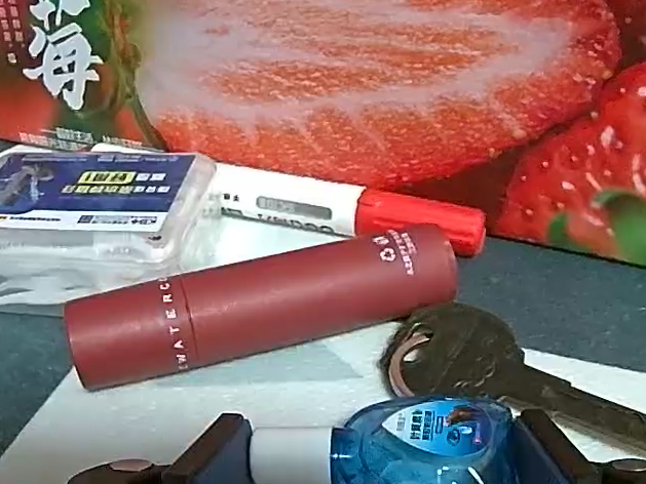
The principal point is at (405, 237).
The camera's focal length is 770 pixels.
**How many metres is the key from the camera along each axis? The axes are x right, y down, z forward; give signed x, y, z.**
(0.016, 0.024, 0.187)

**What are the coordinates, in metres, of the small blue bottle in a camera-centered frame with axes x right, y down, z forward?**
(0.006, 0.039, 0.137)

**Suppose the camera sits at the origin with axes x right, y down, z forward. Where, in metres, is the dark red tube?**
(-0.053, 0.018, 0.176)

